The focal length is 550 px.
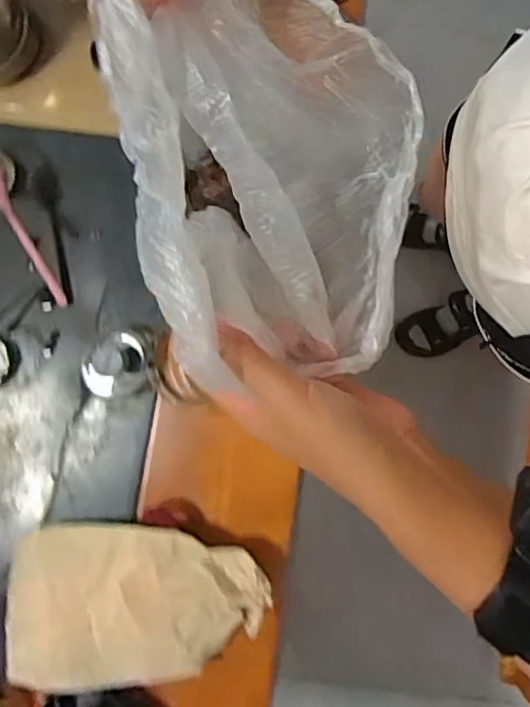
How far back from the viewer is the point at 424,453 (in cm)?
31.1

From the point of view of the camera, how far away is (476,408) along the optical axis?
1204 mm

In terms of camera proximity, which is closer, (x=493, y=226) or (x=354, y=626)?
(x=493, y=226)

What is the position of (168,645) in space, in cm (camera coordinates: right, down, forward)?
(-7.7, 27.3, 65.2)

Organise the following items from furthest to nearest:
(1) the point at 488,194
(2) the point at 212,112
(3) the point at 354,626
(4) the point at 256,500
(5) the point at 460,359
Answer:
(3) the point at 354,626, (5) the point at 460,359, (4) the point at 256,500, (1) the point at 488,194, (2) the point at 212,112

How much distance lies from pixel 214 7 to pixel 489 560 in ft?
1.084

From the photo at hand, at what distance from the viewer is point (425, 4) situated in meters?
1.366

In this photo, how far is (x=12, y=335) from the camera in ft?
2.375

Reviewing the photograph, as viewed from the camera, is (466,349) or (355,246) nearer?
(355,246)

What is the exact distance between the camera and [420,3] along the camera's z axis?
4.494ft

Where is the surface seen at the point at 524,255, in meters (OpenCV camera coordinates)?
(0.164, -0.062, 0.310)

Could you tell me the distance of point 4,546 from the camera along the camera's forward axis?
71.8cm

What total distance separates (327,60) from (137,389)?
0.464m

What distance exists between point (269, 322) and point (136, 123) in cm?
13.6

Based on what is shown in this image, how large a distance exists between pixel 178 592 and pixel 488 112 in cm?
56.0

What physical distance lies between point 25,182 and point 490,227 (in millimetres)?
573

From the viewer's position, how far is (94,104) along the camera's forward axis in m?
0.735

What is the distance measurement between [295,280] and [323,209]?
0.054m

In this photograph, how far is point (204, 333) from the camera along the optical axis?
28.7 cm

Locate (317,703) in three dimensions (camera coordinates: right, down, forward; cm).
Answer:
(17.6, 84.9, 160.3)

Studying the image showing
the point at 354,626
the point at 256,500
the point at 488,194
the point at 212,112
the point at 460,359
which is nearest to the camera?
the point at 212,112

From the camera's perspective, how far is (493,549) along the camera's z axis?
0.290m

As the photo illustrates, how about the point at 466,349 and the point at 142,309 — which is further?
the point at 466,349
